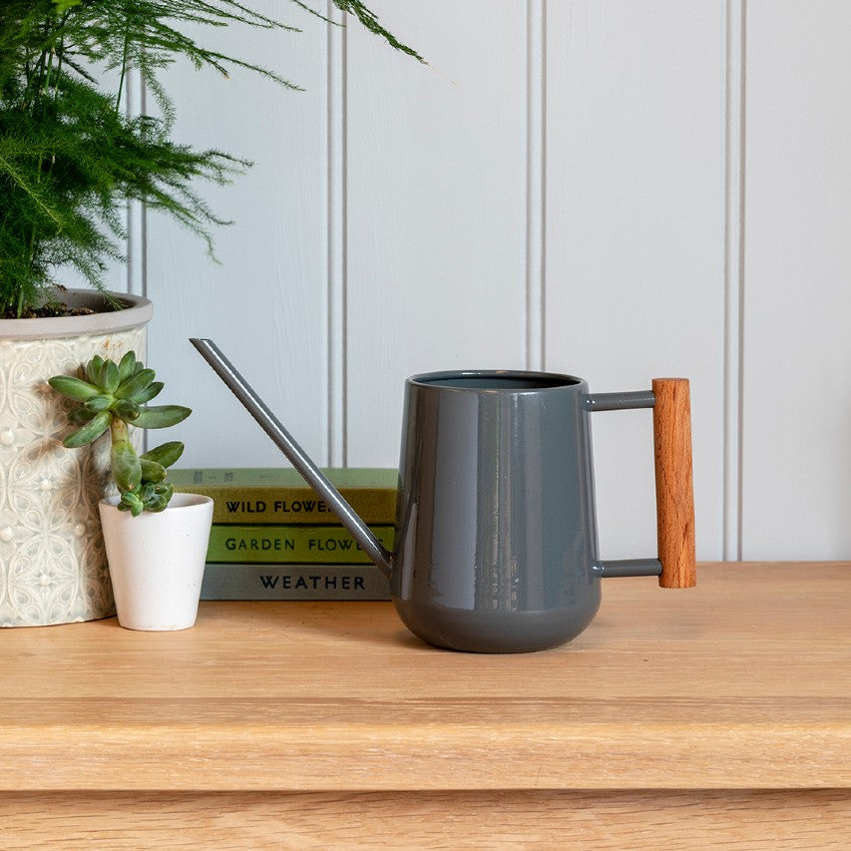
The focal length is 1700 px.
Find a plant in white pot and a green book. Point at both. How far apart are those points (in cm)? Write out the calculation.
Plant in white pot: at (143, 495), depth ≈ 94.4 cm
Green book: at (288, 493), depth ≈ 101.9 cm
Gap in the image plane ≈ 7.5 cm
Depth gap = 101.9 - 94.4 = 7.5 cm
Total distance = √(gap in the image plane² + depth gap²) = √(7.5² + 7.5²) = 10.6 cm
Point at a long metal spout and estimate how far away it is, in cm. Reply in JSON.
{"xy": [295, 455], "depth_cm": 94.1}
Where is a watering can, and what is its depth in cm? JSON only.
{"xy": [506, 503], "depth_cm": 89.6}
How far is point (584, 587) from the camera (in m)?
0.91
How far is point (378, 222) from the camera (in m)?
1.14
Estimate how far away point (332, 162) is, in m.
1.13
